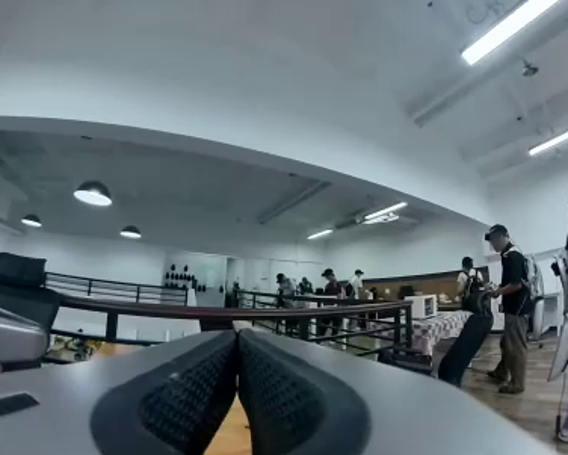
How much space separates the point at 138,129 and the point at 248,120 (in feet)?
3.201

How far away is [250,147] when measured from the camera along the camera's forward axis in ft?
6.204

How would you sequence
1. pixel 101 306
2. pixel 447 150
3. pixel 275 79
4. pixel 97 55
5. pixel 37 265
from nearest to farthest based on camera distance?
pixel 37 265 < pixel 101 306 < pixel 97 55 < pixel 275 79 < pixel 447 150

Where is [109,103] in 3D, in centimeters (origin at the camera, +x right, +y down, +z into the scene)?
(-138.0, -102.3, 137.1)

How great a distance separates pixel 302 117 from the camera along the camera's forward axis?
2.318m

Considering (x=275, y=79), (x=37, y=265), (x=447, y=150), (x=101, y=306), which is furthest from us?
(x=447, y=150)

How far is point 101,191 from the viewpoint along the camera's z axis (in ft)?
8.807

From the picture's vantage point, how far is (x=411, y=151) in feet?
10.577

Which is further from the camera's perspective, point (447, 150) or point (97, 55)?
point (447, 150)

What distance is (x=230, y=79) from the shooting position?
1.987 m

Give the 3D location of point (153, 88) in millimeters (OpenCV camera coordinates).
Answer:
(-1094, -1225, 1580)

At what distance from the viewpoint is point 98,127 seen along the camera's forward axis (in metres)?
1.355

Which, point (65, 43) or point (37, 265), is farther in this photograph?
point (65, 43)

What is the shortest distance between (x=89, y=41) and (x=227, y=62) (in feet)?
4.746

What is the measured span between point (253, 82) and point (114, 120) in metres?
1.428

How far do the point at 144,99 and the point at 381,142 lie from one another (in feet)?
9.191

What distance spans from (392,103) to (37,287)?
4.681 metres

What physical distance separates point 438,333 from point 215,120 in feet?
10.660

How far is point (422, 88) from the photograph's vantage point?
3122 millimetres

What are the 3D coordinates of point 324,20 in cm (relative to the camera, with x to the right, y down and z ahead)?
(58.7, -244.5, 219.1)

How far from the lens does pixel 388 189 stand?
8.933ft

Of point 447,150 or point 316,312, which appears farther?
point 447,150

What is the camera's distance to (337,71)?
2891 mm
